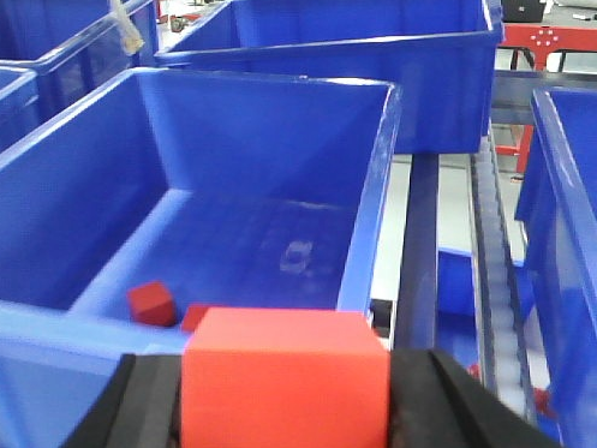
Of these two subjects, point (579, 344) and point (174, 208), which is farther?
point (174, 208)

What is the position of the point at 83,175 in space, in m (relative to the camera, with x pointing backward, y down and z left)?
(-0.646, -0.053, 0.235)

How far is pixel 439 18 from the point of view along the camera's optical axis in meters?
1.040

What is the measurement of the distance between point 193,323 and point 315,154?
29.8 cm

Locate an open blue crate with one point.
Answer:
(257, 202)

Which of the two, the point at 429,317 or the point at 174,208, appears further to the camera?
the point at 174,208

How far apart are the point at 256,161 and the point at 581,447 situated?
0.487m

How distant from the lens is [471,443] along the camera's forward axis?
0.083 m

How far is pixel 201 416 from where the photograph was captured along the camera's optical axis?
9.2 centimetres

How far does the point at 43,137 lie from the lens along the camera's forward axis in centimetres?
57.5

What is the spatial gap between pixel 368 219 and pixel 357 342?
361 mm

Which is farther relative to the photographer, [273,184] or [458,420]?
[273,184]

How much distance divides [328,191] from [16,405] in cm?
46.2

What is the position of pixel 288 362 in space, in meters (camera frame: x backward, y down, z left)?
(-0.090, 0.021, 0.001)

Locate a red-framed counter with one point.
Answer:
(581, 39)

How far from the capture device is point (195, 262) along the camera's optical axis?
2.219ft

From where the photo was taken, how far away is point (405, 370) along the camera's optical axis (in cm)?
10.3

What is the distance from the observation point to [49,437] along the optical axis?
1.362ft

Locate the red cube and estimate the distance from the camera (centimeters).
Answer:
[287,425], 9.3 centimeters

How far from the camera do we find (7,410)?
1.332 ft
